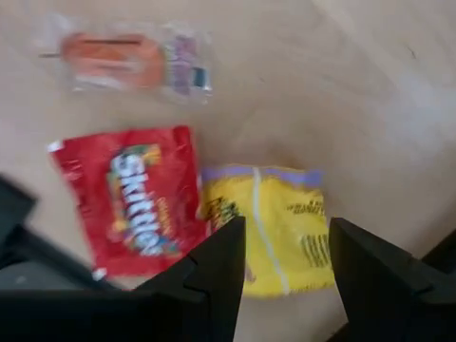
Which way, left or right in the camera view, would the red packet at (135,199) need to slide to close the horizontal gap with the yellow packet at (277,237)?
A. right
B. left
A. right

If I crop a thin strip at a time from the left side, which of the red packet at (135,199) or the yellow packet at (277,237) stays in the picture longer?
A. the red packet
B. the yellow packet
B. the yellow packet

